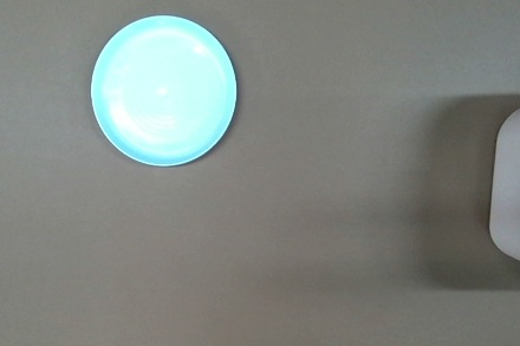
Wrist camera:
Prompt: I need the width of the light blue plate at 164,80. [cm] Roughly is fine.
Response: 18 centimeters.

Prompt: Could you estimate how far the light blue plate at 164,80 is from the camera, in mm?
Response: 583 millimeters.

